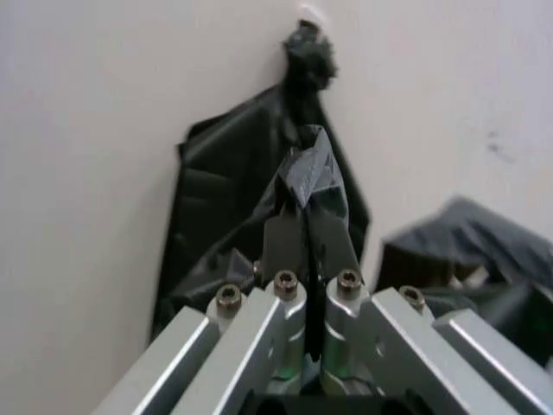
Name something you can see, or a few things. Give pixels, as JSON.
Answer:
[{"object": "bag", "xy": [312, 173]}]

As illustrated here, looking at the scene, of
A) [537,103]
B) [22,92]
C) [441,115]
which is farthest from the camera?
[537,103]

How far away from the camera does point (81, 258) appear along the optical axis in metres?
0.329

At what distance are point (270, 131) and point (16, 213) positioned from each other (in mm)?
294

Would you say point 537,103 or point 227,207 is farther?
point 537,103

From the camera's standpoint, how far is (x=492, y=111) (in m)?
0.624

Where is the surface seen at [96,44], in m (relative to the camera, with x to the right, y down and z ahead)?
(-0.196, -0.135, 0.305)

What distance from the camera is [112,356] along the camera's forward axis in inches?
14.21

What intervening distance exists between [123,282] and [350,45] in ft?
1.368

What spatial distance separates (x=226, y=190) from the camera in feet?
1.169

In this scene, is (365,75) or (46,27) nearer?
(46,27)

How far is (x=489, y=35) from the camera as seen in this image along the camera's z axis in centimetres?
58.2

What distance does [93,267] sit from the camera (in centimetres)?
33.6

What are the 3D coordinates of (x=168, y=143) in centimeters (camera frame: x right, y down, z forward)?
(-13.5, -6.1, 35.1)

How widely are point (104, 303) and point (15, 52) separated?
22.1 cm

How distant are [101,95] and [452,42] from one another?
0.600 metres

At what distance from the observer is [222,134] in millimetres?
344

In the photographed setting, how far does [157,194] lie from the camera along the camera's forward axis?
13.98 inches
